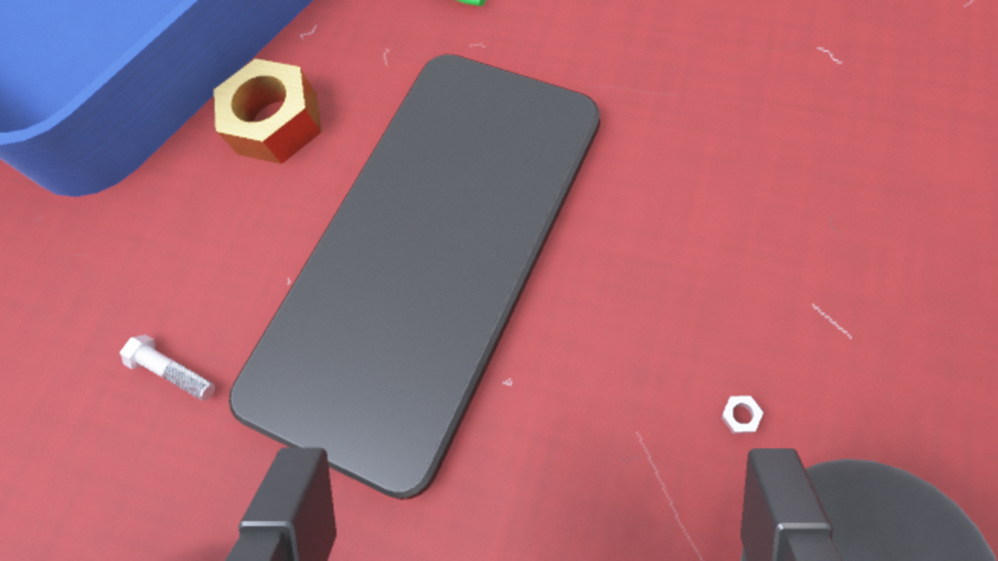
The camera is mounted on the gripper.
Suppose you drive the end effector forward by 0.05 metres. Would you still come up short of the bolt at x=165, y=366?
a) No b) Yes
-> b)
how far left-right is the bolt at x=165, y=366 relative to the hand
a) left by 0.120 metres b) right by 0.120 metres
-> a)
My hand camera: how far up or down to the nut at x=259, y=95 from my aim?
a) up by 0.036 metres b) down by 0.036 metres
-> a)
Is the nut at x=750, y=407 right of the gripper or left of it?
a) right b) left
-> a)
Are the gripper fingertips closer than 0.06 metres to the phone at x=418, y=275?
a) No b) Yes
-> a)
